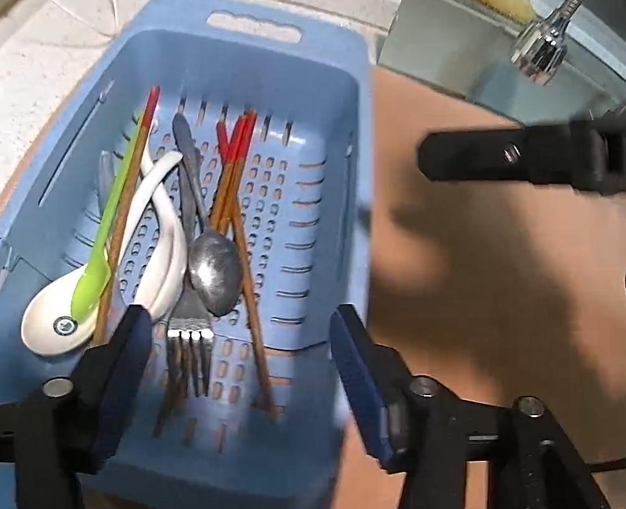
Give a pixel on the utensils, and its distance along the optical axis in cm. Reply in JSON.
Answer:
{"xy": [179, 235], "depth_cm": 22.5}

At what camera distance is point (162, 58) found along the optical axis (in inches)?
9.60

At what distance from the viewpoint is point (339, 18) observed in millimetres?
426

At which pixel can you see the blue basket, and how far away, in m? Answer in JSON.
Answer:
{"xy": [313, 99], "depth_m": 0.273}

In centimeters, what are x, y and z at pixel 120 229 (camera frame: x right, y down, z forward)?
(-11.4, -1.4, 20.8)

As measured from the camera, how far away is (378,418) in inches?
3.10

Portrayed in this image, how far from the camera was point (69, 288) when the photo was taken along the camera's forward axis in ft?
0.62

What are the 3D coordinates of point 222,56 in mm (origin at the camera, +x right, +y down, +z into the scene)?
(-62, -142, 245)

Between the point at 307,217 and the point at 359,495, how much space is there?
0.19 metres

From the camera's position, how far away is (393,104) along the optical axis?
13.06 inches

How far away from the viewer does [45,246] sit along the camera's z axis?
0.584ft

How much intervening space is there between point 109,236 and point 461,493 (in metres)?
0.22

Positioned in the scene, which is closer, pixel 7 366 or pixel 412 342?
pixel 7 366

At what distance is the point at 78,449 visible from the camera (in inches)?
2.38

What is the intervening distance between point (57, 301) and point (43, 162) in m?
0.08

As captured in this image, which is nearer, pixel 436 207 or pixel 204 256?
pixel 204 256

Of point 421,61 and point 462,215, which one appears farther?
point 421,61

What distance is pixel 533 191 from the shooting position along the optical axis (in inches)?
13.24

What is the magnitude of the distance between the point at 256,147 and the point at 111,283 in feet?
0.51
